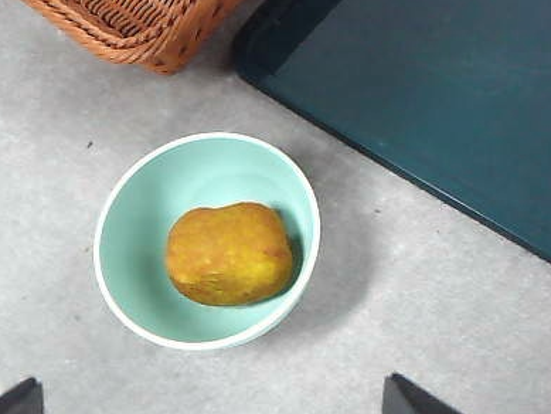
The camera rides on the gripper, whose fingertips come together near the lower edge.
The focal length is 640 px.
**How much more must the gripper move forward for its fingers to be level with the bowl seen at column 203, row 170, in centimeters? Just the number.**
25

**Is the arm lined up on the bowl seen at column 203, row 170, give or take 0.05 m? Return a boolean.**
true

